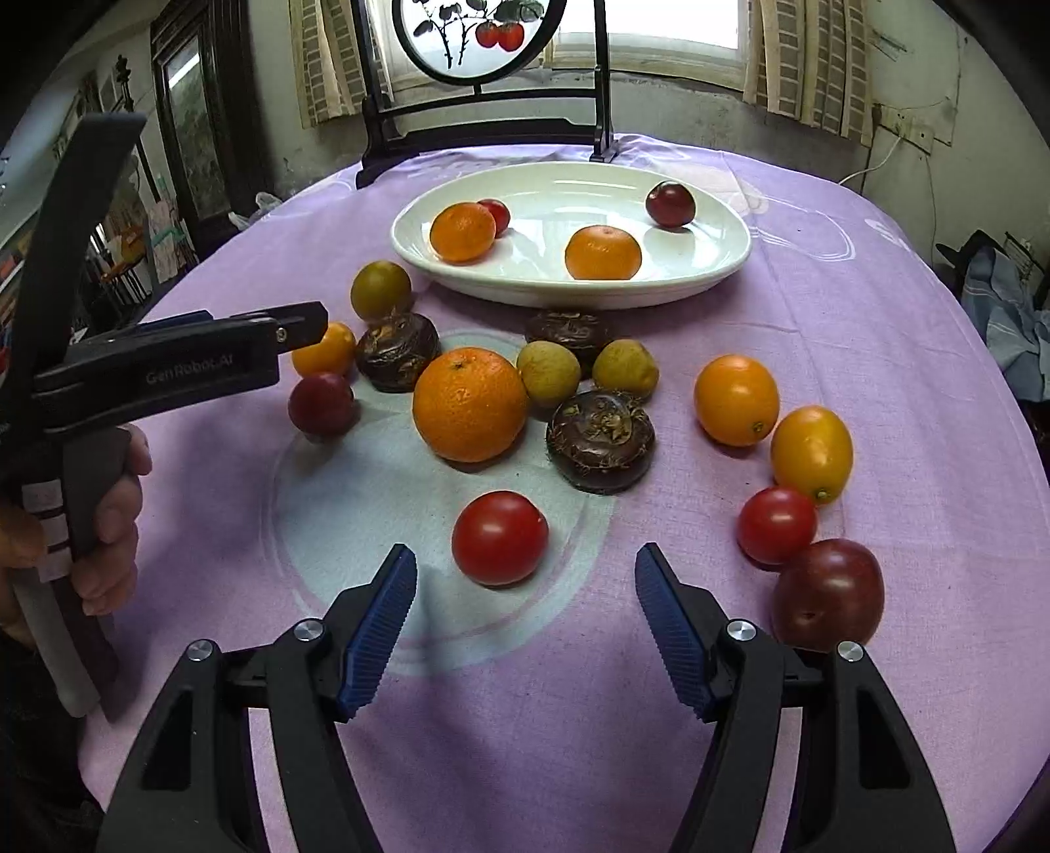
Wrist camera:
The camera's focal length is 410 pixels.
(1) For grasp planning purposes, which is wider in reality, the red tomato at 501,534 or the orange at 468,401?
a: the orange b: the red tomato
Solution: a
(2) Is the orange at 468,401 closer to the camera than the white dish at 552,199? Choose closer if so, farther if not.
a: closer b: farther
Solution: a
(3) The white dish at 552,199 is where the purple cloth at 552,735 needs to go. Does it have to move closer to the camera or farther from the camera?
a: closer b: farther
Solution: b
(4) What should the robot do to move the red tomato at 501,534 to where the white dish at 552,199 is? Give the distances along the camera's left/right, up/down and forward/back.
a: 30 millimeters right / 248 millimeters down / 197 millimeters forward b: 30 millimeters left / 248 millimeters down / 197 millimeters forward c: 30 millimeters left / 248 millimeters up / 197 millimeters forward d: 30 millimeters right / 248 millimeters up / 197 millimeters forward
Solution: d
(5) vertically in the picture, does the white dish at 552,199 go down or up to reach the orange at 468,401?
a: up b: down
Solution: b
